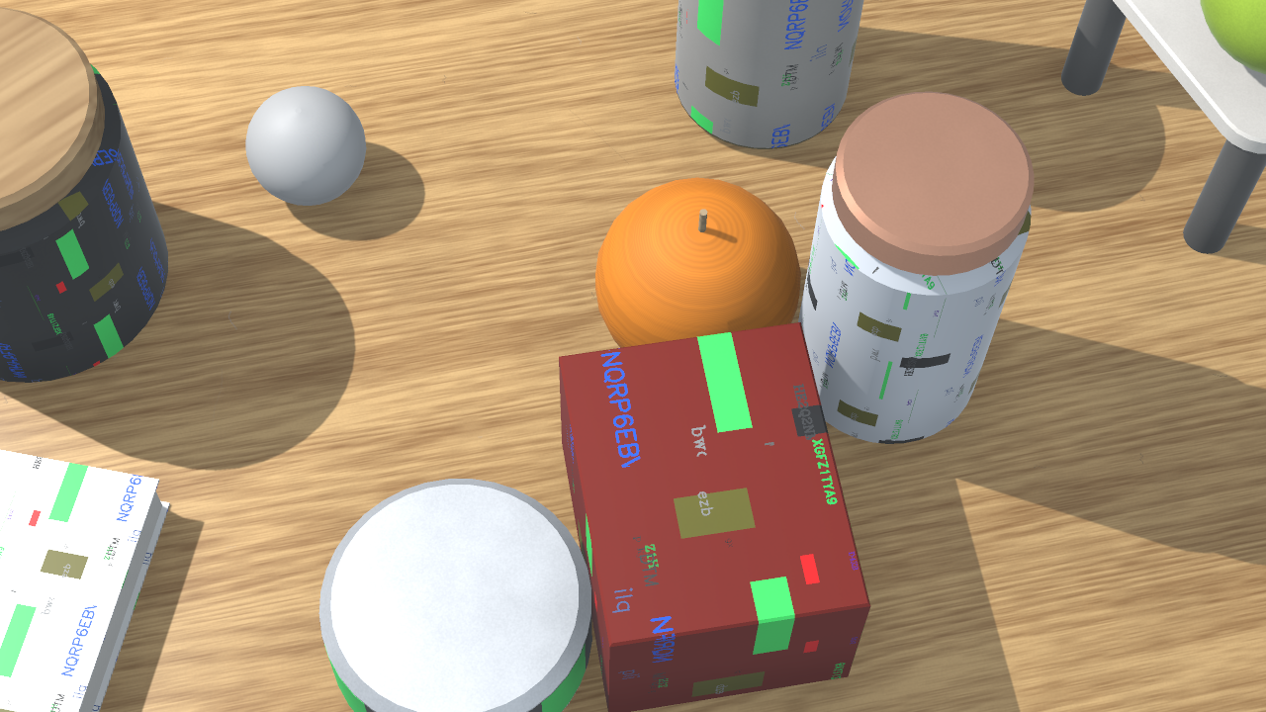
- Camera-to-ball at (306,145) range? Use inches.
- approximately 27.0 inches
- Camera-to-surface at (389,659) range? Use inches.
- approximately 23.6 inches
- Camera-to-jar at (913,262) range? Use inches.
- approximately 22.6 inches
- Camera-to-can at (457,603) range? Use inches.
- approximately 24.0 inches
- Camera-to-box at (710,517) range? Use inches.
- approximately 23.4 inches
